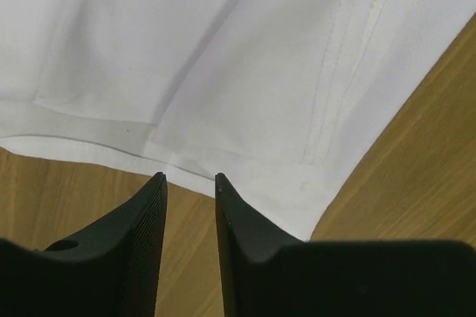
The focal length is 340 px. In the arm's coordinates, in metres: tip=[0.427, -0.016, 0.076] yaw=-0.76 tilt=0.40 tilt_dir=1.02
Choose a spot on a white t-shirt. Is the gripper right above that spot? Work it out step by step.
White t-shirt: at (251, 52)
Going straight down, the gripper lands at: (201, 118)
Offset right in the picture ≈ 0.026 m
Offset up in the picture ≈ 0.040 m
Picture right, in the arm's axes = (cos(yaw), sin(yaw)) = (cos(-0.76), sin(-0.76)) = (0.725, -0.689)
Picture up, in the arm's axes = (-sin(yaw), cos(yaw)) = (0.689, 0.725)
Move = offset right × picture right + offset up × picture up = 0.026 × (0.725, -0.689) + 0.040 × (0.689, 0.725) = (0.046, 0.011) m
Target = tip + move = (0.427, -0.016) + (0.046, 0.011) = (0.473, -0.005) m
Length of the move = √(0.046² + 0.011²) = 0.047 m
Lined up (within 0.02 m)? 0.047 ≥ 0.02, so no
